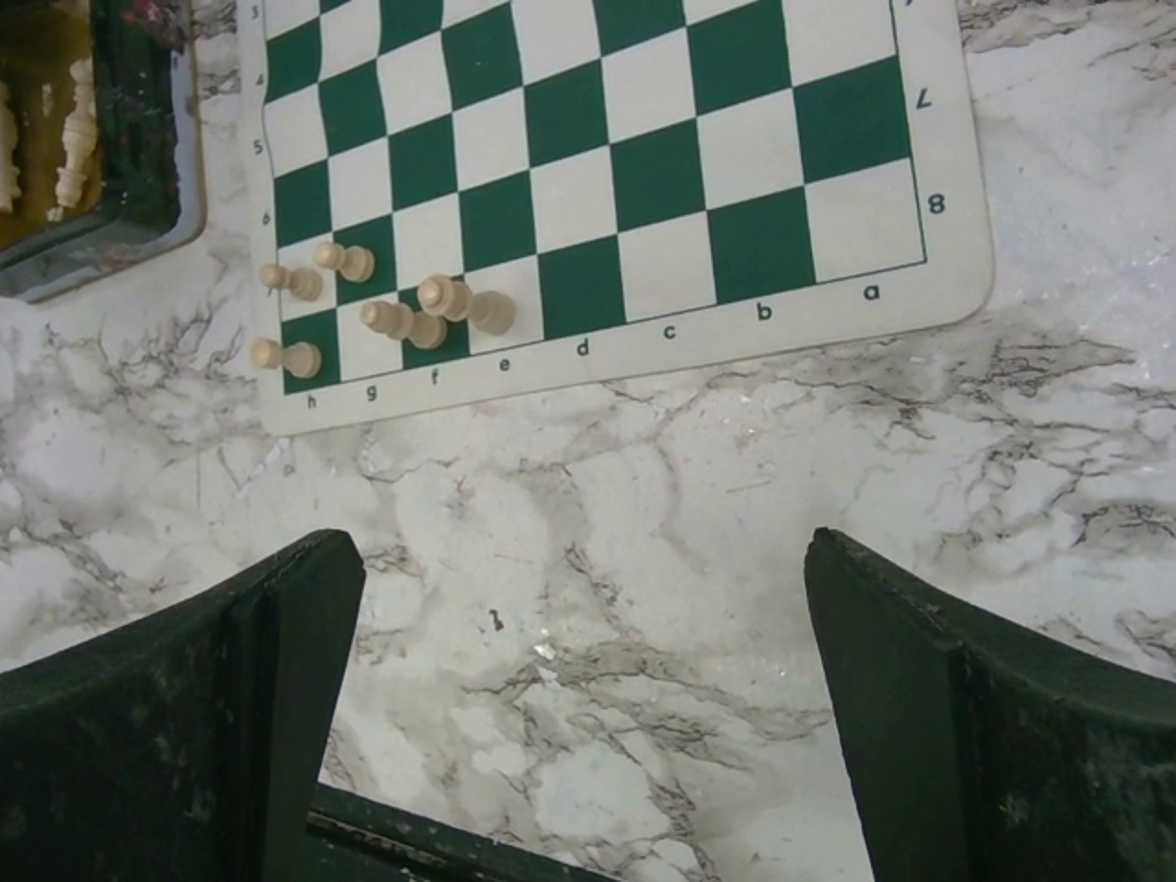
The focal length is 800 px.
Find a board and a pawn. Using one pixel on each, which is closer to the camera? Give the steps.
Board: at (675, 166), depth ~ 30.7 cm
Pawn: at (291, 280), depth ~ 37.5 cm
Comparison: 30.7 < 37.5
Closer: board
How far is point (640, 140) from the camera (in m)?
0.314
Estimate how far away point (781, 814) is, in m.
0.283
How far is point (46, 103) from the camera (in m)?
0.485
